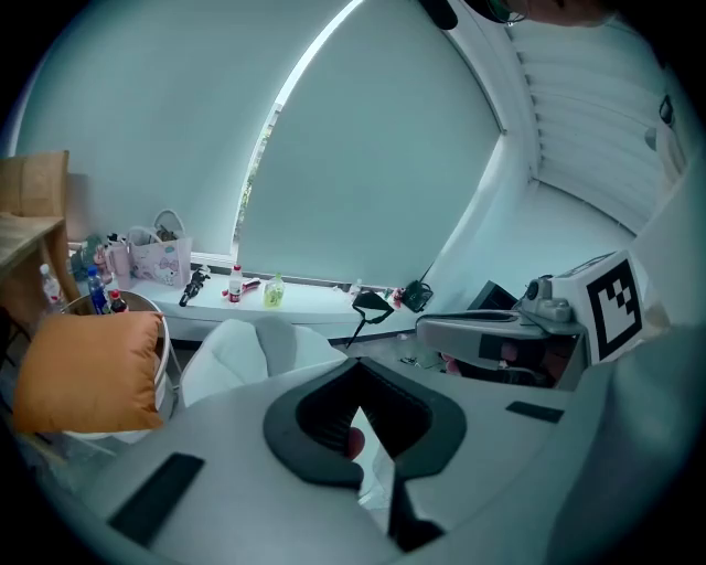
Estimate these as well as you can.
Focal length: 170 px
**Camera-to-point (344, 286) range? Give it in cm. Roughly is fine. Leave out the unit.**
129

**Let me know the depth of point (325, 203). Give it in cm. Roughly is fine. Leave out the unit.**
81

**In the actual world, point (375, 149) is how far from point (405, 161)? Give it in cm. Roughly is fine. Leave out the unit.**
23

